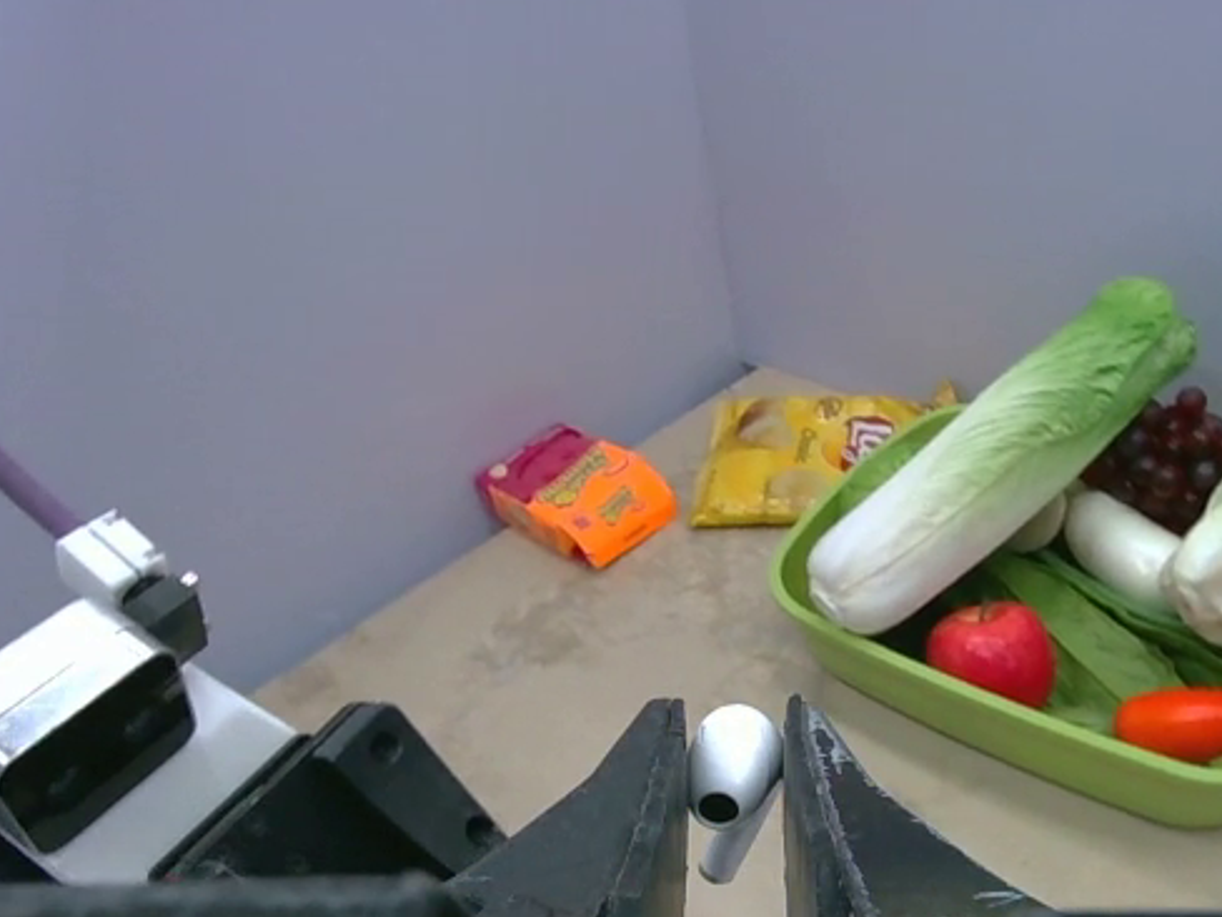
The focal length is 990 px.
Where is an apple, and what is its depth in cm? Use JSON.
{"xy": [995, 647], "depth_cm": 57.3}
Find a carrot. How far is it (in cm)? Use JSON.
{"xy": [1203, 722], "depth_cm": 51.1}
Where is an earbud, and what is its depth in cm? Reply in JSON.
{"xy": [734, 760], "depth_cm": 14.2}
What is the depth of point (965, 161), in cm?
72.6
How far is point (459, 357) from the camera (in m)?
0.835
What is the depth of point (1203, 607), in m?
0.541
